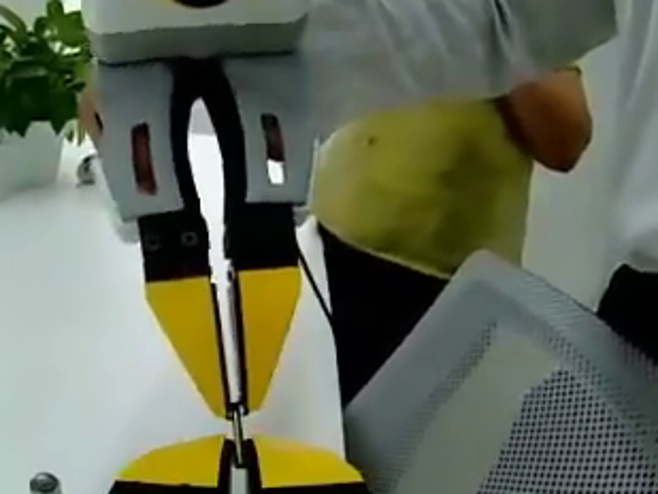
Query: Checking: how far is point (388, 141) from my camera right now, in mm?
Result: 655 millimetres
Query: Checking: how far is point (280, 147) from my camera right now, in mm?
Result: 155 millimetres
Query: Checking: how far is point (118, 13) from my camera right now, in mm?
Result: 111 millimetres
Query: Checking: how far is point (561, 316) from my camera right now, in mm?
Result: 235 millimetres
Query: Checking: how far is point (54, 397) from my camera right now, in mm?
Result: 258 millimetres
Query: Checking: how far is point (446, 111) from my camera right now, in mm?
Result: 621 millimetres
